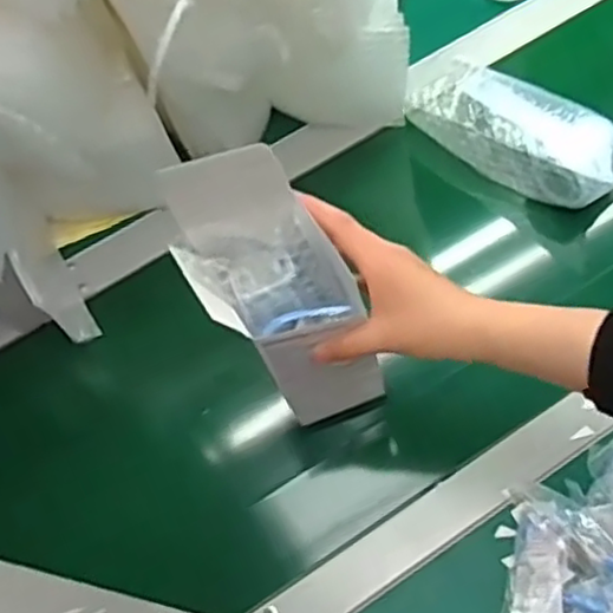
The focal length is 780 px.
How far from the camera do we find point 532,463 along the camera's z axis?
1.924ft

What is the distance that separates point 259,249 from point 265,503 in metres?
0.497

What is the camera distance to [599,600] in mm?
515

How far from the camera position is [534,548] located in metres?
0.536

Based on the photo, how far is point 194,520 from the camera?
871 millimetres

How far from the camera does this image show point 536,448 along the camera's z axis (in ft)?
1.935

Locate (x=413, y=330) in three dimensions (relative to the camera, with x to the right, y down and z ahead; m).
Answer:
(0.067, 0.015, 0.468)

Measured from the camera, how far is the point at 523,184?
26.93 inches

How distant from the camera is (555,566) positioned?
1.720ft

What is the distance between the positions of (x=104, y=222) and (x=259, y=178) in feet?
1.010

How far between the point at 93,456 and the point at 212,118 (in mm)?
379

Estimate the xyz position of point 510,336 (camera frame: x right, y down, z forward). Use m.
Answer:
(0.121, 0.018, 0.449)

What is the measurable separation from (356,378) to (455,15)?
426 millimetres

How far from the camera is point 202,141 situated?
0.715 meters

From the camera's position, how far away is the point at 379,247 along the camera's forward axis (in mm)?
472

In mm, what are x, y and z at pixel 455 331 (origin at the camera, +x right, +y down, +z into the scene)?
(91, 16, 461)
